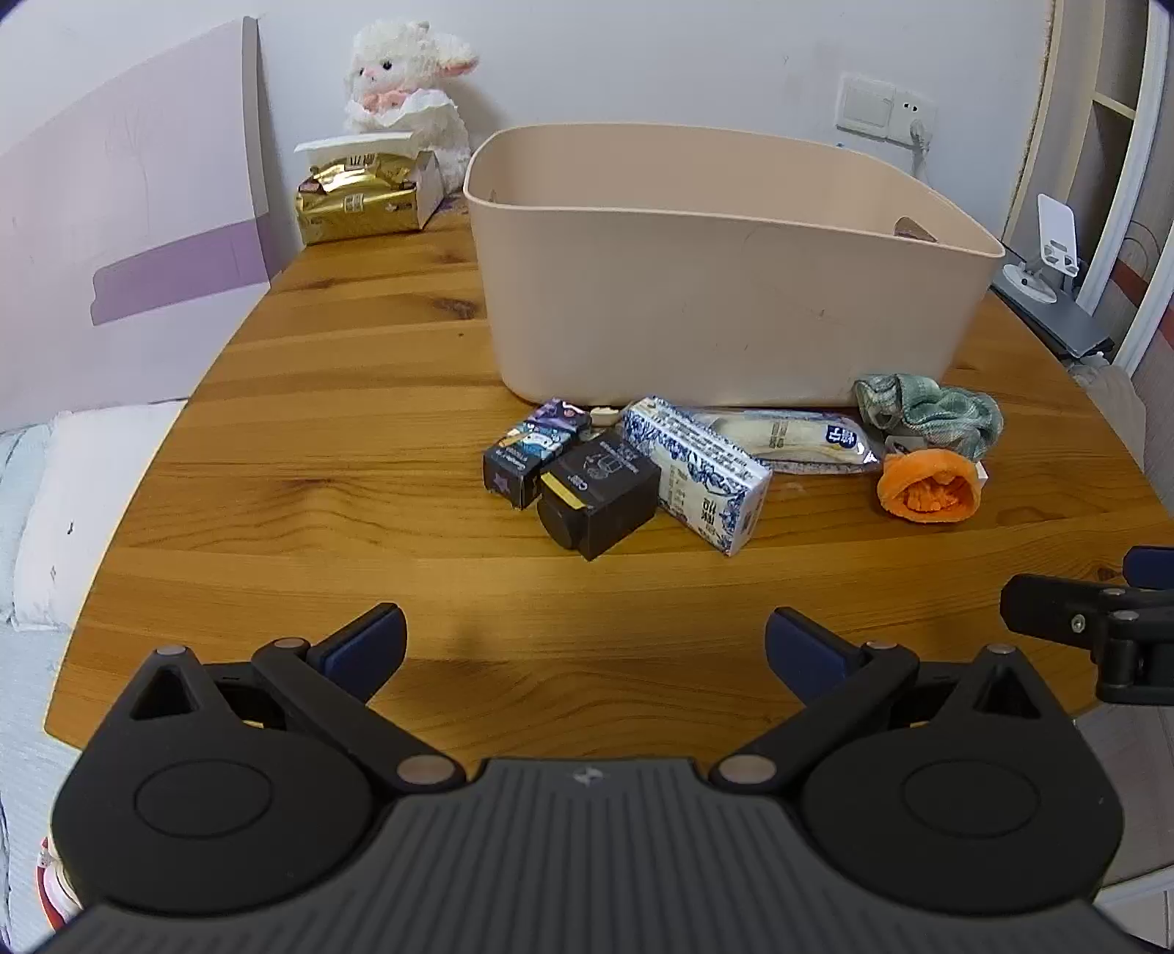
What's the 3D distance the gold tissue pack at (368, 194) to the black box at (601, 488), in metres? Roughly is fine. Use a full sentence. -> The gold tissue pack at (368, 194) and the black box at (601, 488) sit about 0.43 metres from each other.
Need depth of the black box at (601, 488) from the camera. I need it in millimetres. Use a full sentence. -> Along the camera's viewing axis, the black box at (601, 488) is 216 millimetres out.
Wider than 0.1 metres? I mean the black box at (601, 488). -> No
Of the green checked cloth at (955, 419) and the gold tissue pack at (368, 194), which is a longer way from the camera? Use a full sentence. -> Comparing the gold tissue pack at (368, 194) and the green checked cloth at (955, 419), the more distant object is the gold tissue pack.
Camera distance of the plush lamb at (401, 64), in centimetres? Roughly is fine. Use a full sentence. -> The distance between the lens and the plush lamb at (401, 64) is 44 centimetres.
